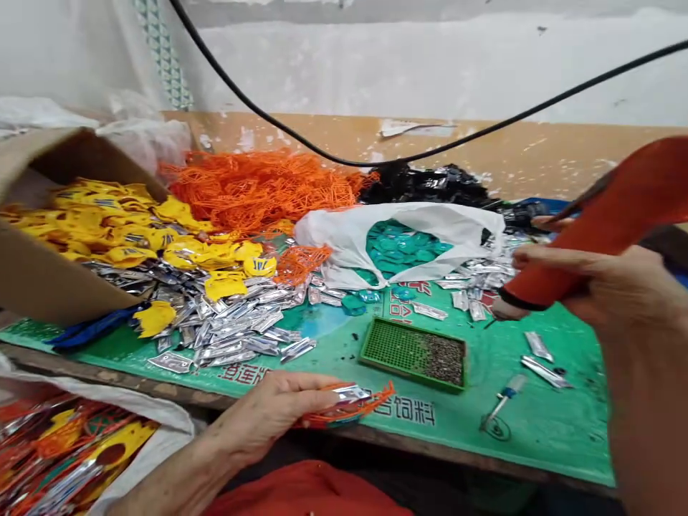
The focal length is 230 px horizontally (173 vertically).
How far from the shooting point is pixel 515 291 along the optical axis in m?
0.243

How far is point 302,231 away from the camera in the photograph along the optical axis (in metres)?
0.545

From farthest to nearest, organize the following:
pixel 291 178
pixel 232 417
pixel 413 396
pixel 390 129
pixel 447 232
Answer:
pixel 390 129
pixel 291 178
pixel 447 232
pixel 413 396
pixel 232 417

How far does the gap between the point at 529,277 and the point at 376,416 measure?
0.889 ft

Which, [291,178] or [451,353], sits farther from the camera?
[291,178]

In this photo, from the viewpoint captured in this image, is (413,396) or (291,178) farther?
(291,178)

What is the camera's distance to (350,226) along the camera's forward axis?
49.5 cm

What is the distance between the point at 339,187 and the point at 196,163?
0.442 meters

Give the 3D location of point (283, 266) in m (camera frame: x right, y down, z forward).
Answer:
(-0.133, 0.024, 0.486)

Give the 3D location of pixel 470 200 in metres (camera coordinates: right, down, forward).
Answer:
(0.344, -0.210, 0.666)

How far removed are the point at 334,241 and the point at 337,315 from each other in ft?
0.661

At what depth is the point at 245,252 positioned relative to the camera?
0.486 meters

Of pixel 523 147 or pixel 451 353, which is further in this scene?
pixel 523 147

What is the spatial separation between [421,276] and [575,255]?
31.6cm

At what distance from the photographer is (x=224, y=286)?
389 millimetres

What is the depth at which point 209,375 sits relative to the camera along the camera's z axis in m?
0.292

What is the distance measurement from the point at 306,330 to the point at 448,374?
0.697 ft

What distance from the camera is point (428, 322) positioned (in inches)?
16.28

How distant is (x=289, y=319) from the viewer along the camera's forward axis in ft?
1.249

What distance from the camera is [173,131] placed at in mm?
539

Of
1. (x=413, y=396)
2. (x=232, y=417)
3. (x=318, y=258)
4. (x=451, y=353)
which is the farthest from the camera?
(x=318, y=258)

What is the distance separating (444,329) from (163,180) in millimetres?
786

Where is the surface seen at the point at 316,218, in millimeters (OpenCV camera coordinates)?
(-68, -126, 546)
